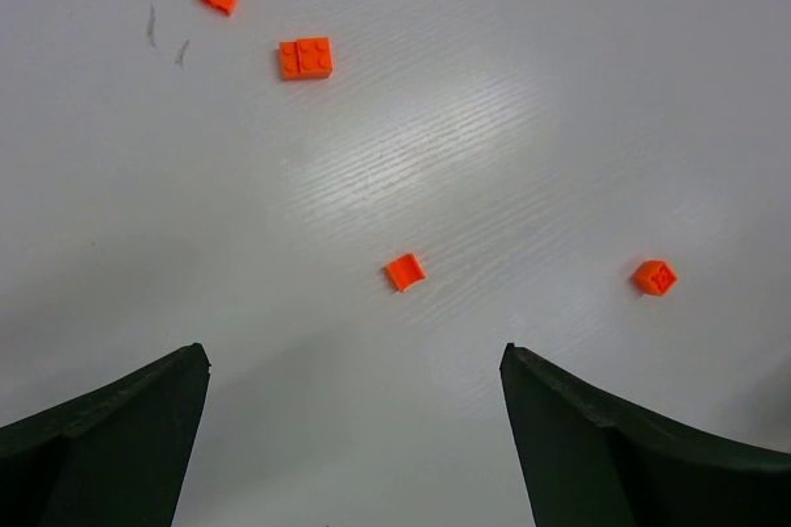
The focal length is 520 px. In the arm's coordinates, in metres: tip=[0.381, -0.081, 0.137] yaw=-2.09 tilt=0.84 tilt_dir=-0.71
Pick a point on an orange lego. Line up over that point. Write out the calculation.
Orange lego: at (655, 277)
Where the gripper would land: (311, 317)
Gap right in the picture ~ 0.208 m
Gap up in the picture ~ 0.019 m
Picture right, in the arm's axes = (cos(yaw), sin(yaw)) = (cos(-2.09), sin(-2.09)) = (-0.496, -0.868)
Picture up, in the arm's axes = (-sin(yaw), cos(yaw)) = (0.868, -0.496)
Move = gap right * picture right + gap up * picture up = 0.208 * (-0.496, -0.868) + 0.019 * (0.868, -0.496) = (-0.087, -0.190) m
Target = tip + move = (0.381, -0.081) + (-0.087, -0.190) = (0.294, -0.271) m
Length of the move = sqrt((-0.087)**2 + (-0.190)**2) = 0.209 m
Lined up already (within 0.02 m)? 0.209 >= 0.02, so no
